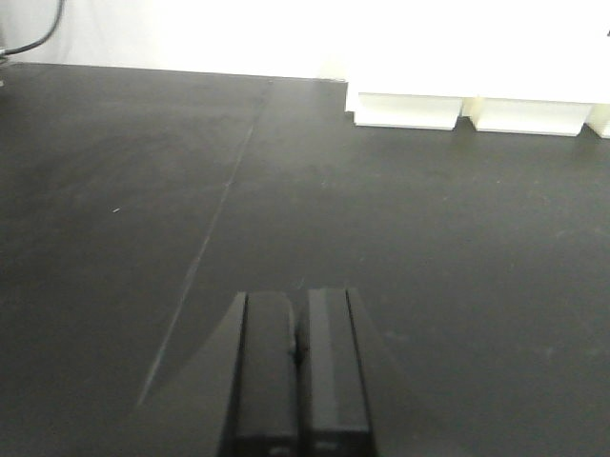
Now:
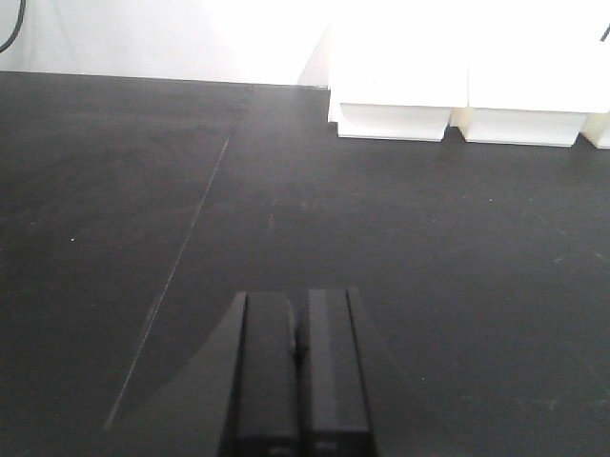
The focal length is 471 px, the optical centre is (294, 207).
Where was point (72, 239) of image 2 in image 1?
[114, 210]
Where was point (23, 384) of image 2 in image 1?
[83, 324]
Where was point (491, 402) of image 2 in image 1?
[491, 348]
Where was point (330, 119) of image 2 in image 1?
[347, 109]
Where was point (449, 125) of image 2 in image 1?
[460, 114]
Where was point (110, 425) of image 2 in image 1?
[160, 356]
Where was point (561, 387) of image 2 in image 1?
[556, 338]
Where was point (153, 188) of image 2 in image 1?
[186, 167]
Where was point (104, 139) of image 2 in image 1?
[138, 125]
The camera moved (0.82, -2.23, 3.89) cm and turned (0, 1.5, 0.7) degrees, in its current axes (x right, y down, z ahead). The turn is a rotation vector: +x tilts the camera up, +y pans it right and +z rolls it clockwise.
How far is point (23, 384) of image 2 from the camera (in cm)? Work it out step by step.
Match in image 1: (83, 324)
Lens distortion: small
Corrected for the turn = (83, 324) rotated by (0, -1.5, -0.7) degrees = (69, 328)
Disparity in y = 328 - 384 = -56 px
Pixels from centre = 328 - 207 = 121 px
Depth = (focal length × move down - pixels from centre × move ahead) / disparity = (471 × (-2.23) - 121 × 3.89) / (-56) = (-1050.33 - 470.69) / (-56) = -1521.02 / (-56) = 27.2 cm
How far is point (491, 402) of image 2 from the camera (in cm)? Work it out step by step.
Match in image 1: (491, 348)
Lens distortion: small
Corrected for the turn = (491, 348) rotated by (0, -1.5, -0.7) degrees = (478, 344)
Disparity in y = 344 - 402 = -58 px
Pixels from centre = 344 - 207 = 137 px
Depth = (focal length × move down - pixels from centre × move ahead) / disparity = (471 × (-2.23) - 137 × 3.89) / (-58) = (-1050.33 - 532.93) / (-58) = -1583.26 / (-58) = 27.3 cm
